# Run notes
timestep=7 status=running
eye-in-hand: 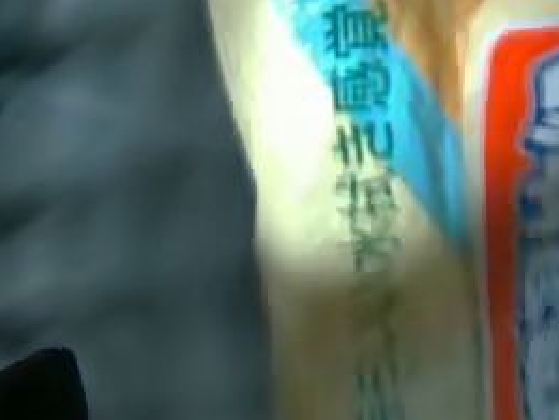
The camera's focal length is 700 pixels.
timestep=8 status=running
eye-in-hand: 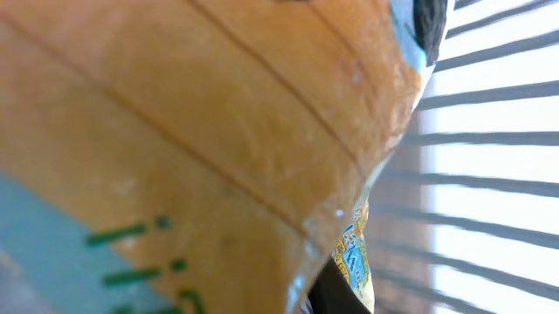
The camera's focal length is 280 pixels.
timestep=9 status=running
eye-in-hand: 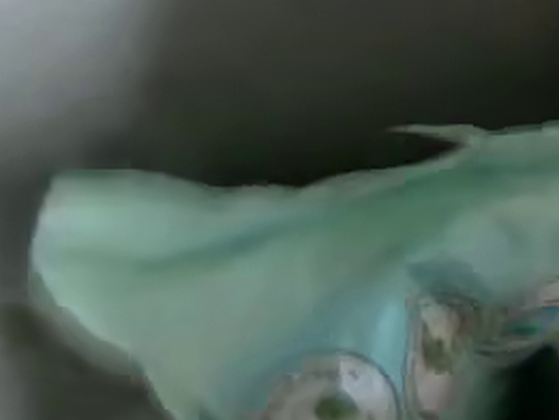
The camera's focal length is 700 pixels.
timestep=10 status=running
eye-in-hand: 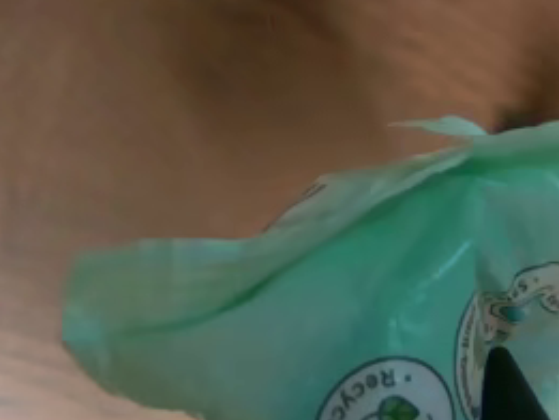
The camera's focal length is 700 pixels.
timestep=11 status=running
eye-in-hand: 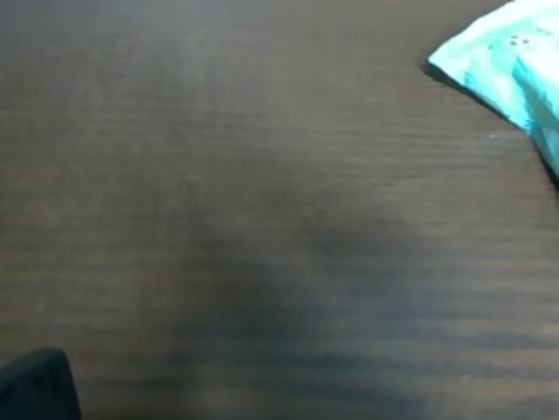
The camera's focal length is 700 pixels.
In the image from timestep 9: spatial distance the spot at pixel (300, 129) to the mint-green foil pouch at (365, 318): 25 mm
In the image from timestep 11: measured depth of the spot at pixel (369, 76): 265 mm
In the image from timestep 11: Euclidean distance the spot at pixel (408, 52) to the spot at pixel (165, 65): 93 mm
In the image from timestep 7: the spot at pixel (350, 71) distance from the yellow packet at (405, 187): 18 mm
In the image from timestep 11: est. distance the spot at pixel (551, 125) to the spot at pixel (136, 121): 145 mm
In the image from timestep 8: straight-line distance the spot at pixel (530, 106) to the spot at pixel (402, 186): 226 mm
